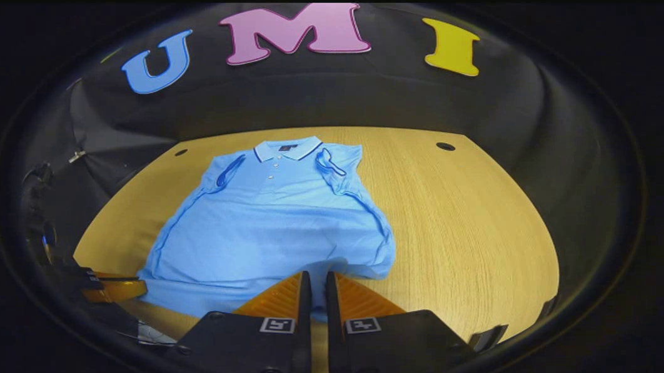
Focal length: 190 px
(1) Can you measure the surface at column 180, row 190 to the surface at column 286, row 130? Use cm.
Solution: 40.5 centimeters
(2) which one closer to camera, the surface at column 219, row 317 or the surface at column 294, row 154?
Solution: the surface at column 219, row 317
(3) Estimate the camera's range to the surface at column 175, row 132. Use cm.
Solution: 50.0 centimeters
